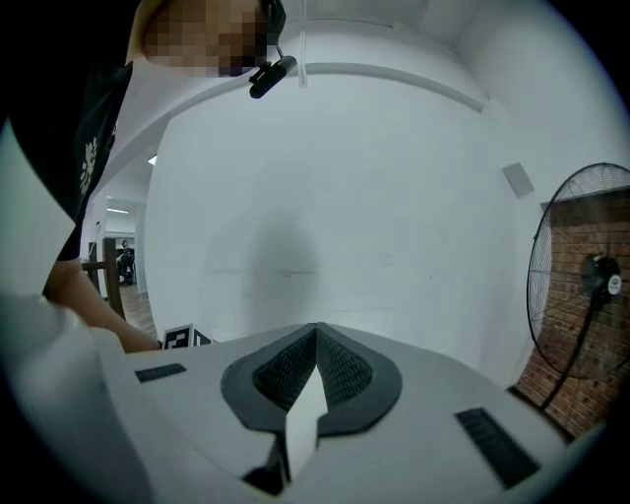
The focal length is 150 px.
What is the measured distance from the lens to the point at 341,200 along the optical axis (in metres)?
0.548

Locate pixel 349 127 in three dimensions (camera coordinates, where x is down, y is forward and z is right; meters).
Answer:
(-0.539, 0.540, 0.145)

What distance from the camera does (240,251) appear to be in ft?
1.884

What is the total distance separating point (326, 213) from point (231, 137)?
0.620 metres

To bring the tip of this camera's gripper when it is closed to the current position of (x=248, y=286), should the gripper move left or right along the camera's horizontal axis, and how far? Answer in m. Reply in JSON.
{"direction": "left", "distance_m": 0.278}

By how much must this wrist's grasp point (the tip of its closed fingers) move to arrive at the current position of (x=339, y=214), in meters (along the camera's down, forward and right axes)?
(-0.186, 0.443, 0.090)

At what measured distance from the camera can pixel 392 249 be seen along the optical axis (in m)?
0.537

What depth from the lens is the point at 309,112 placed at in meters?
0.549

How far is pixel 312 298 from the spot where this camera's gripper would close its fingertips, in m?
0.470

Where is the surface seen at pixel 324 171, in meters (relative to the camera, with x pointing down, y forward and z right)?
(-0.309, 0.550, 0.028)

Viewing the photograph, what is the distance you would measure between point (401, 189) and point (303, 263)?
1.616 ft

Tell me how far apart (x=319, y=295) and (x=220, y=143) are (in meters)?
0.874

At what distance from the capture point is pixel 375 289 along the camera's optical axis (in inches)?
21.30

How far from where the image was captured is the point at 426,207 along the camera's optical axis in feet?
1.724

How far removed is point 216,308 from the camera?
1.922 ft

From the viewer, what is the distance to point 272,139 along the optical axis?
1.836 feet

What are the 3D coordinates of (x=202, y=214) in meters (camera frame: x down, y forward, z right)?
(-0.165, 0.584, -0.538)

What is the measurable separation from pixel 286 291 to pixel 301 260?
13.9 cm

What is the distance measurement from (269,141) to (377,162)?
48.1 cm

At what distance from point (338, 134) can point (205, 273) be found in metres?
0.861

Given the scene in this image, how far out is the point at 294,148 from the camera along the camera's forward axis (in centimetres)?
55.5

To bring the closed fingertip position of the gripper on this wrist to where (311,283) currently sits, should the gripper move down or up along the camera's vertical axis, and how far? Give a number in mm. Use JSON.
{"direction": "down", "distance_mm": 80}
